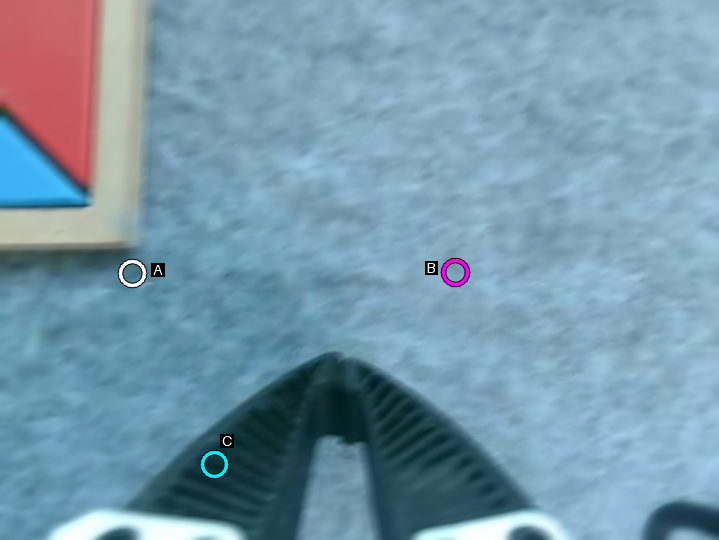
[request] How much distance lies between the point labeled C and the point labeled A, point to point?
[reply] 6.5 centimetres
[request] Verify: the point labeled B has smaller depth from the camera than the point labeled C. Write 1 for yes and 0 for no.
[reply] 0
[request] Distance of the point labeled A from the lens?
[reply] 13.4 centimetres
